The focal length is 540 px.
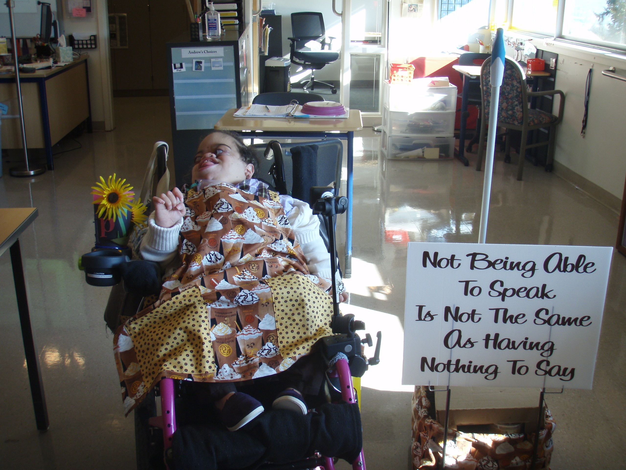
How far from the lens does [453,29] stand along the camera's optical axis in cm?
644

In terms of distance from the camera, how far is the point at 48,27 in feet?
16.4

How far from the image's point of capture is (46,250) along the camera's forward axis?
3104mm

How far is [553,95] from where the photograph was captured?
4.65 meters

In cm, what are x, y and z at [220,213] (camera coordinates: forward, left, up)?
(155, 26, 6)

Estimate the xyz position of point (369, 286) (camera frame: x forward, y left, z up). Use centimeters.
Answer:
(272, -29, -26)

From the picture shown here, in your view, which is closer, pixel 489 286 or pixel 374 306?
pixel 489 286

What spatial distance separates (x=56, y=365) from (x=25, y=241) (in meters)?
1.44

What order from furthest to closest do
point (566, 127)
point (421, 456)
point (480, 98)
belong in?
point (480, 98) > point (566, 127) > point (421, 456)

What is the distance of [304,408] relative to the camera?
4.08 feet

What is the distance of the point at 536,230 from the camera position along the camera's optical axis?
11.0 ft

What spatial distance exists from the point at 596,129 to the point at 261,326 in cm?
363

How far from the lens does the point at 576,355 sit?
1.31 metres

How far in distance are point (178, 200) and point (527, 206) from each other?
9.92 feet

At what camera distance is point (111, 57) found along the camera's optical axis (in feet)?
27.8

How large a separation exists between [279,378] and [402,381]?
31cm

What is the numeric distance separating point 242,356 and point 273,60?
6573 millimetres

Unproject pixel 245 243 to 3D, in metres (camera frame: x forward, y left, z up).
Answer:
(1.51, 0.19, -0.02)

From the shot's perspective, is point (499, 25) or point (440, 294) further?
point (499, 25)

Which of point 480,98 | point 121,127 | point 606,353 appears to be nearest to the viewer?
point 606,353

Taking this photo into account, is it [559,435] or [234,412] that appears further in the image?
[559,435]

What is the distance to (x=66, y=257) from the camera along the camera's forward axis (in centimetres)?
301

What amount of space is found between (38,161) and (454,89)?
152 inches
